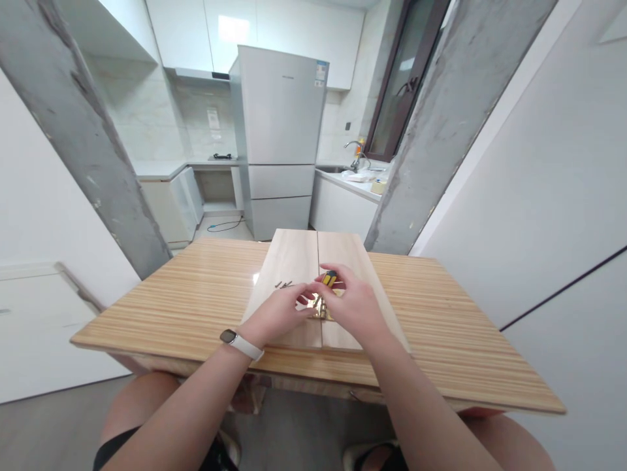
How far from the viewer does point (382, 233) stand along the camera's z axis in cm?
98.6

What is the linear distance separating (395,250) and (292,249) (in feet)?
1.616

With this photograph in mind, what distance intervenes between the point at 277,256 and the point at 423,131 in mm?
730

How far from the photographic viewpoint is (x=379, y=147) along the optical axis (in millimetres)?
2059

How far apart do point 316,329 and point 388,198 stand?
74.3 cm

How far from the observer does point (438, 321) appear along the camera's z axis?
500 millimetres

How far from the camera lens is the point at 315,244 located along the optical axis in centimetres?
73.8

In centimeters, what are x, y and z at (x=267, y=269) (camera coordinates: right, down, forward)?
(-13.5, 13.0, 58.2)

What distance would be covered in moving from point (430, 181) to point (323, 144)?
268.1cm

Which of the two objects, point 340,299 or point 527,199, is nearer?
point 340,299

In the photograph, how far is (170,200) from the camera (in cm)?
142.5

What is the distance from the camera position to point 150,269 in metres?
0.561

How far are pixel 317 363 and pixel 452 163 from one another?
757 millimetres

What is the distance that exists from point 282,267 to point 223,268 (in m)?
0.177

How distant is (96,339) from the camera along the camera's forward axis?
379mm

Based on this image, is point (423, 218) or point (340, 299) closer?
point (340, 299)

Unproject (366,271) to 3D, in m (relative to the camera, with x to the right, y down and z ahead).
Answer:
(0.151, 0.141, 0.614)

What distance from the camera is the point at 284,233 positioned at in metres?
0.803

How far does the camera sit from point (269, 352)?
1.256ft

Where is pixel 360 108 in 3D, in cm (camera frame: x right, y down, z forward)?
(45.2, -162.5, 198.4)
